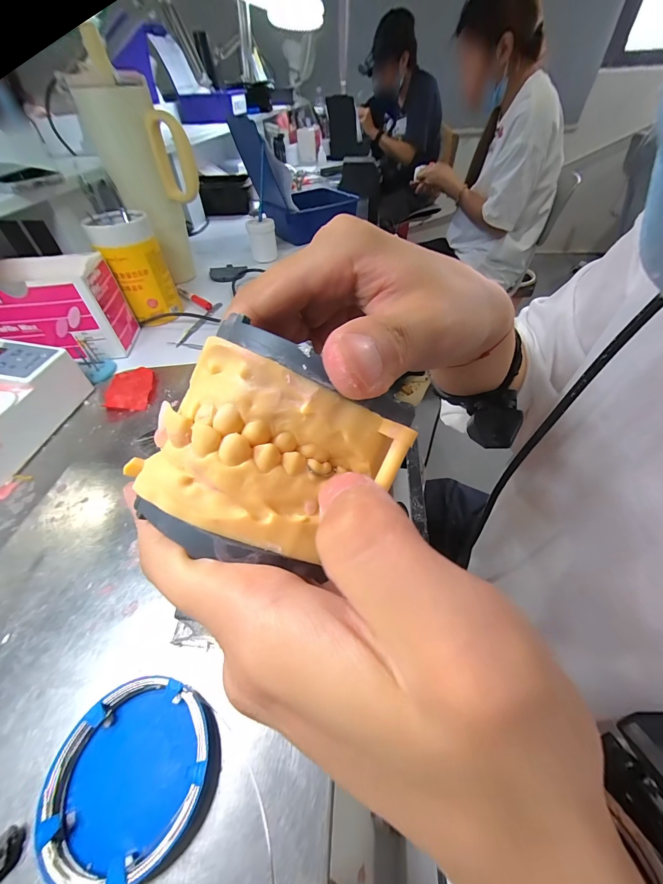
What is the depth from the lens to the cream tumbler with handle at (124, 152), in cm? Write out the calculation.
Edge pixels: (91, 18), (186, 282)
True size across the view ≈ 43.6 cm
Size in pixels = √((186 − 91)² + (282 − 18)²) = 281 px
Focal length ≈ 320 px
Distance = focal length × true size ÷ size in pixels = 320 × 43.6 ÷ 281 = 49.7 cm
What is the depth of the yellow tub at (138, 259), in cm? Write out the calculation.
Edge pixels: (108, 211), (161, 316)
True size across the view ≈ 17.3 cm
Size in pixels = √((161 − 108)² + (316 − 211)²) = 118 px
Distance = focal length × true size ÷ size in pixels = 320 × 17.3 ÷ 118 = 46.9 cm
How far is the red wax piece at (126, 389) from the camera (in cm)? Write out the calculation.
Edge pixels: (104, 392), (153, 391)
True size across the view ≈ 6.0 cm
Size in pixels = √((153 − 104)² + (392 − 391)²) = 49 px
Distance = focal length × true size ÷ size in pixels = 320 × 6.0 ÷ 49 = 39.2 cm
